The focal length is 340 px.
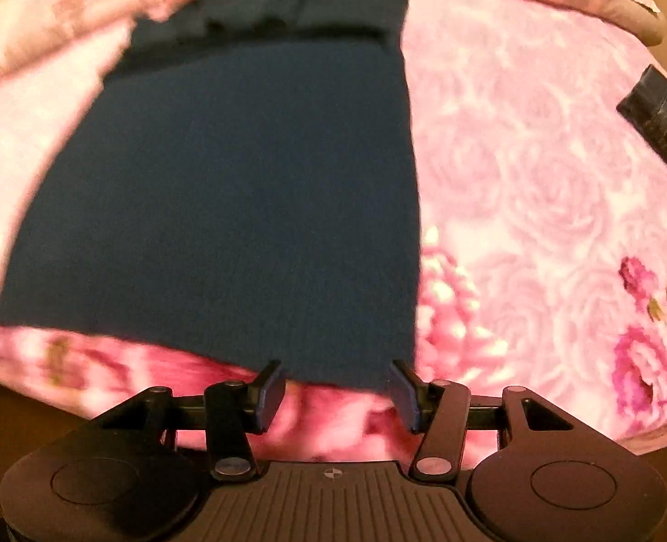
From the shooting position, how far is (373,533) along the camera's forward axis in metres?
0.04

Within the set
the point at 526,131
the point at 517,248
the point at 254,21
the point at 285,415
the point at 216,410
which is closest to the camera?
the point at 216,410

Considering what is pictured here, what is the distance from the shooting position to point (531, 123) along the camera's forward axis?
0.952 ft

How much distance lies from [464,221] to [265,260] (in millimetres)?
150

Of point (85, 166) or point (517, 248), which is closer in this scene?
point (517, 248)

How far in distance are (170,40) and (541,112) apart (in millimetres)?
484

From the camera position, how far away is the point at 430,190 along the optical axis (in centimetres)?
25.9

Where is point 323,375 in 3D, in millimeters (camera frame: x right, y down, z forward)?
(-6, 63, 202)

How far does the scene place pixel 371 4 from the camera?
0.37m

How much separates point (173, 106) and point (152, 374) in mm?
277

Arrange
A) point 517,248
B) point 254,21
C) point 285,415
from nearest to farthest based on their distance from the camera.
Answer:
point 285,415, point 517,248, point 254,21

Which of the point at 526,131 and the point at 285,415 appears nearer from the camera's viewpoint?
the point at 285,415

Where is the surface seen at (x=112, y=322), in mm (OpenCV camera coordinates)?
(-170, 38, 223)

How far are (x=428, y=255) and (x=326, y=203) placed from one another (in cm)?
8.2

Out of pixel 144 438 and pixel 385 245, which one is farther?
pixel 385 245

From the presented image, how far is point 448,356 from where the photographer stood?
0.21 m

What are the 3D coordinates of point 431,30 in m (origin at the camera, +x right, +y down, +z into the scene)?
(0.131, -0.328, 0.369)

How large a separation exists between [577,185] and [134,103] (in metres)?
0.49

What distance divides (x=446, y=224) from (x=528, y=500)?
223 millimetres

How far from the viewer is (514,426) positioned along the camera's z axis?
68mm

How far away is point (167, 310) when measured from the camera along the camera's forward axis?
224 mm

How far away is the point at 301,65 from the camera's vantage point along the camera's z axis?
32.0 centimetres

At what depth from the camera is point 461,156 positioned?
0.895 ft
